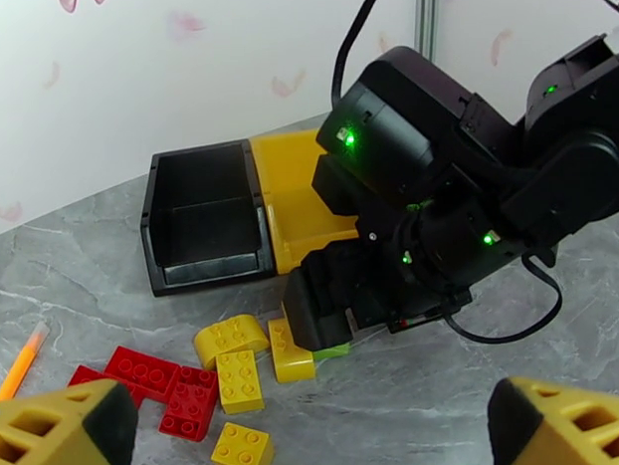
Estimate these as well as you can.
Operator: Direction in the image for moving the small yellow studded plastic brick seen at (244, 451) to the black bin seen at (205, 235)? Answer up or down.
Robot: up
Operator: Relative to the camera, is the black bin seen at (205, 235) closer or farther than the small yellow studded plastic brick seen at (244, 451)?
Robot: farther
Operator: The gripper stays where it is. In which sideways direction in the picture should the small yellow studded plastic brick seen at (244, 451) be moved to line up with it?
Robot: right
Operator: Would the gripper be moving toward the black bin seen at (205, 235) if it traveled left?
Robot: yes
